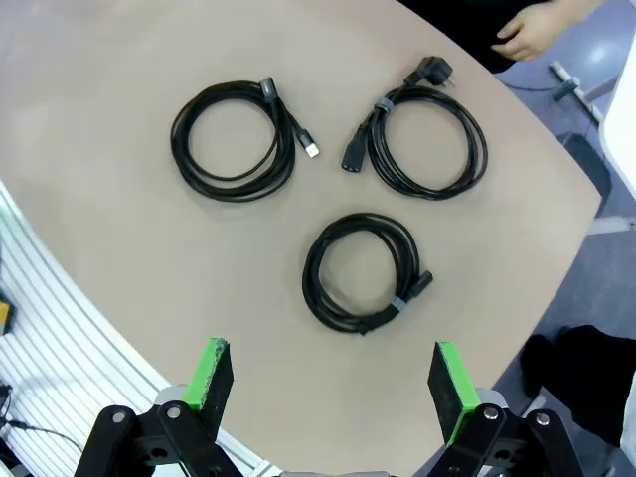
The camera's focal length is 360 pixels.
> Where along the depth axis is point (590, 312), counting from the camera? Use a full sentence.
From the viewpoint of this photo, point (590, 312) is 1.368 meters away.
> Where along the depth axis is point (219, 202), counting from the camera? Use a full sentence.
From the viewpoint of this photo, point (219, 202) is 0.409 meters away.
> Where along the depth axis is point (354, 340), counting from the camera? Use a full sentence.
From the viewpoint of this photo, point (354, 340) is 0.410 meters away.
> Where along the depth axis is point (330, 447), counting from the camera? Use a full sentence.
From the viewpoint of this photo, point (330, 447) is 0.403 meters away.
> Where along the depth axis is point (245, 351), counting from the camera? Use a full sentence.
From the viewpoint of this photo, point (245, 351) is 0.402 meters away.
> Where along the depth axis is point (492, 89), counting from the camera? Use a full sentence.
From the viewpoint of this photo, point (492, 89) is 0.437 meters away.
